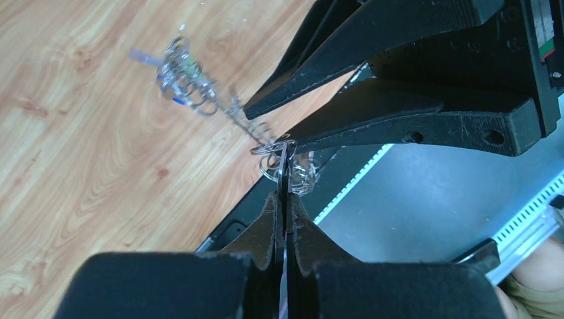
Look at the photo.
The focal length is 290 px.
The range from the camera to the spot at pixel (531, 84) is 4 in.
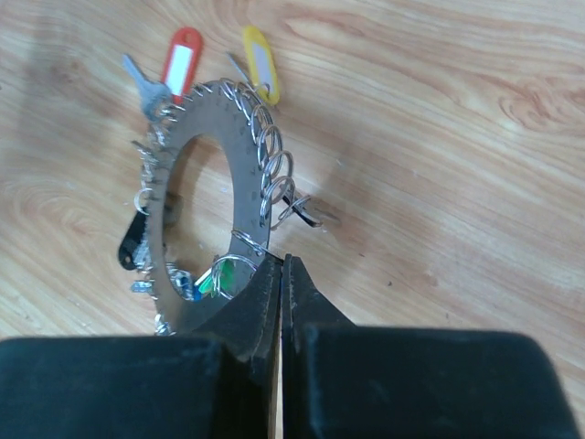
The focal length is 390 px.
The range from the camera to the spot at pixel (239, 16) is 9 in.
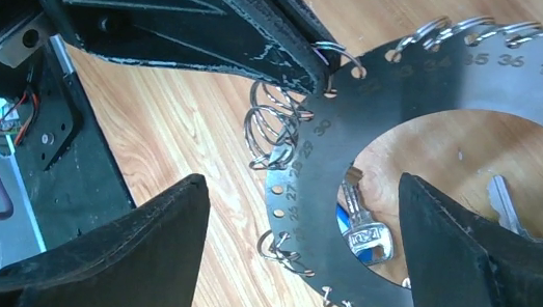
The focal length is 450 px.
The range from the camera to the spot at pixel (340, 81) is 5 in.
